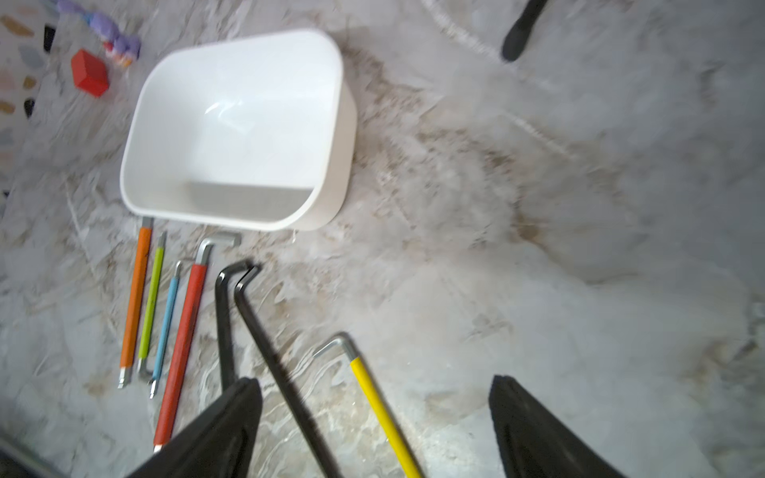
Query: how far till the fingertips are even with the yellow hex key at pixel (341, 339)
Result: approx. 117 millimeters
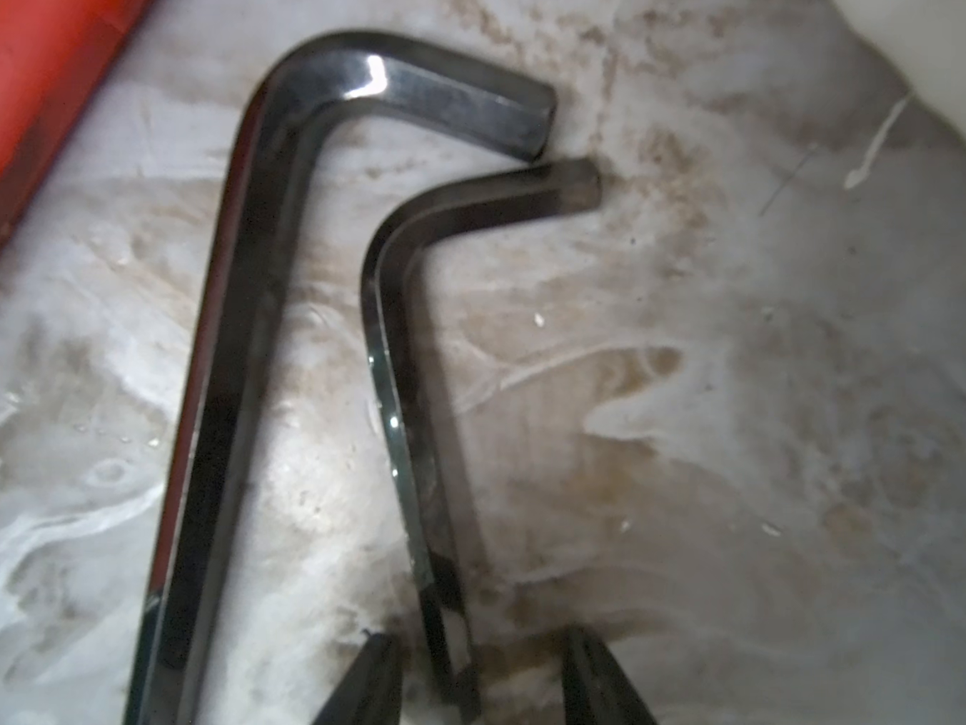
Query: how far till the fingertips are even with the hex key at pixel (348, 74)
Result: approx. 25 millimeters
